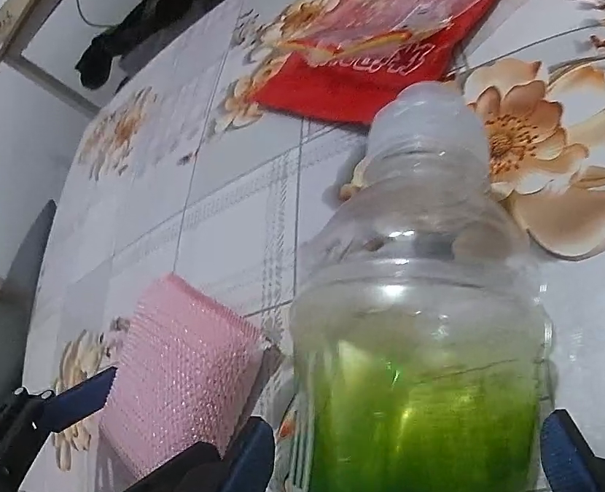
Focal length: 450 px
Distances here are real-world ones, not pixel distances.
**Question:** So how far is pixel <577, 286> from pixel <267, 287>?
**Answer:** distance from pixel <577, 286> to pixel <267, 287> is roughly 5.6 inches

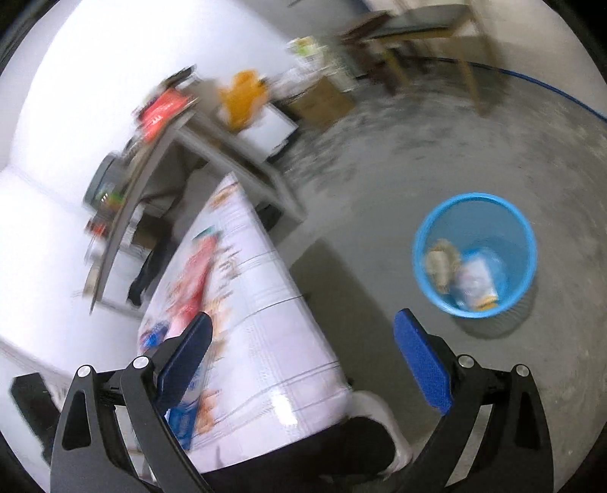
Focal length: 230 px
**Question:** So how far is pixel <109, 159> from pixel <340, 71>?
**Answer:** distance from pixel <109, 159> to pixel <340, 71> is roughly 58.2 inches

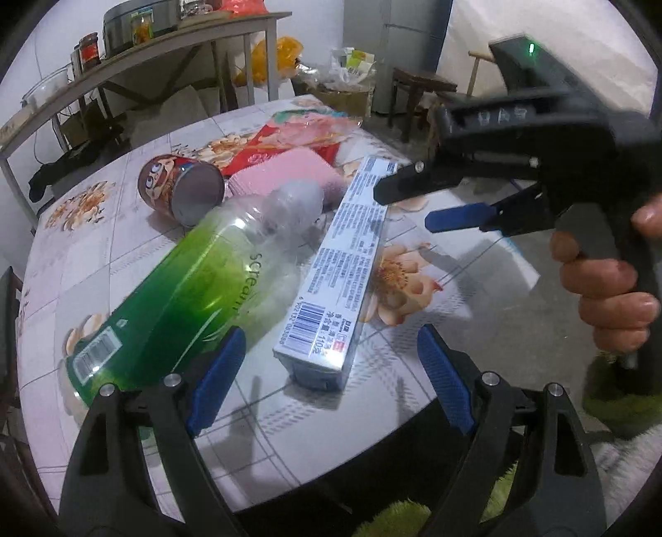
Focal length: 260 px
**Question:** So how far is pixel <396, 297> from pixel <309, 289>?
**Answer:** distance from pixel <396, 297> to pixel <309, 289> is roughly 3.2 inches

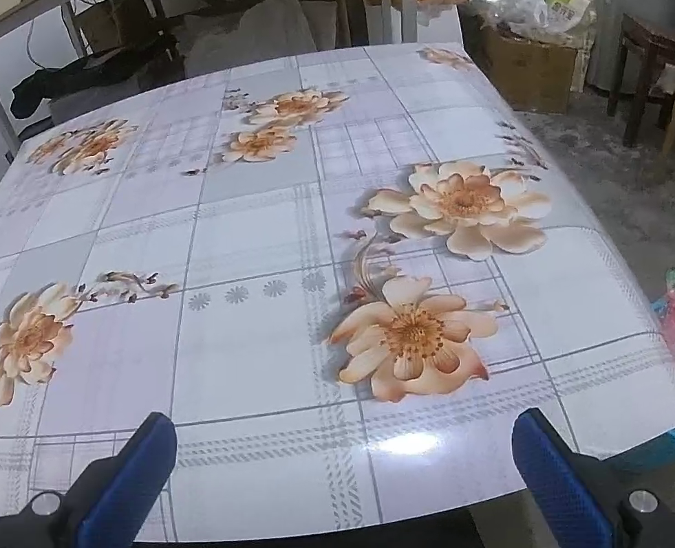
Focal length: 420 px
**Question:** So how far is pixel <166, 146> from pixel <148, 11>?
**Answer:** distance from pixel <166, 146> to pixel <148, 11> is roughly 66.9 inches

